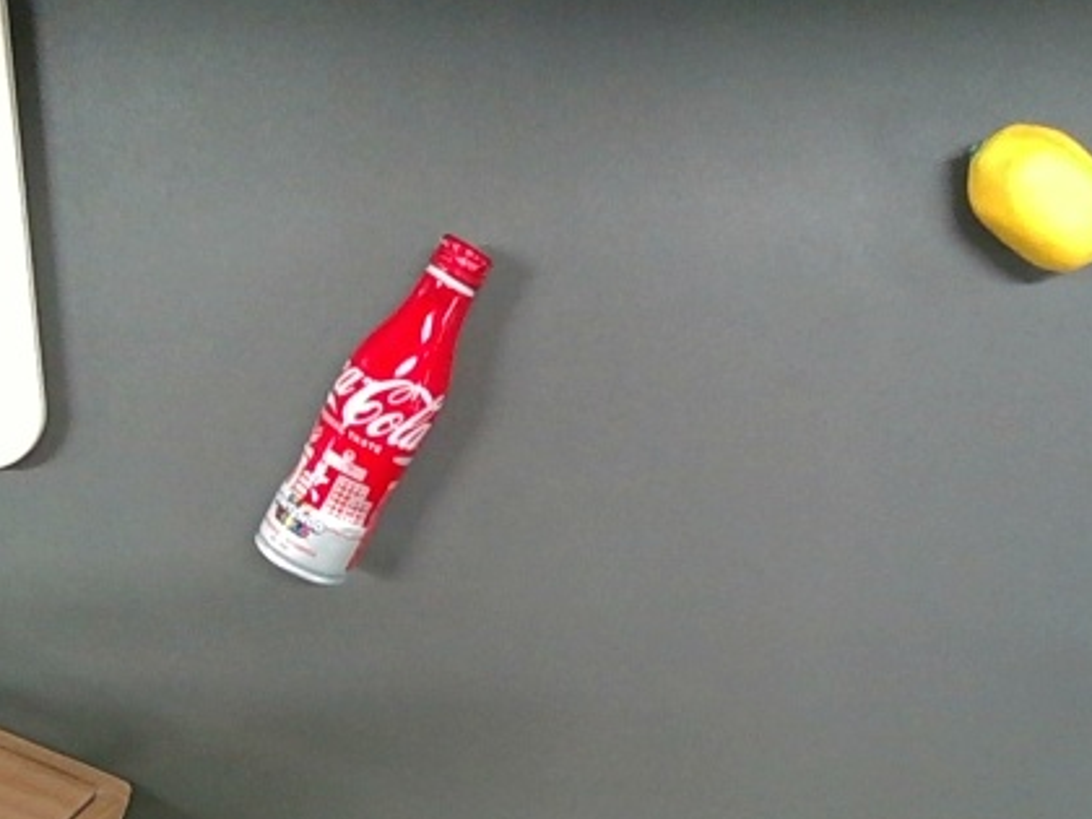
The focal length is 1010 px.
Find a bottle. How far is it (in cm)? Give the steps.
Pixel: (383, 404)
Opposite edges: (291, 570), (471, 245)
Size in pixels = sqrt((471 - 291)**2 + (570 - 245)**2) = 372 px
Actual size ~ 18.6 cm
Depth = focal length * actual size / size in pixels = 1010 * 18.6 / 372 = 50.5 cm
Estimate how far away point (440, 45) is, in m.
0.499
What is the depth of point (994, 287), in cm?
52.6
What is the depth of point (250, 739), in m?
0.582
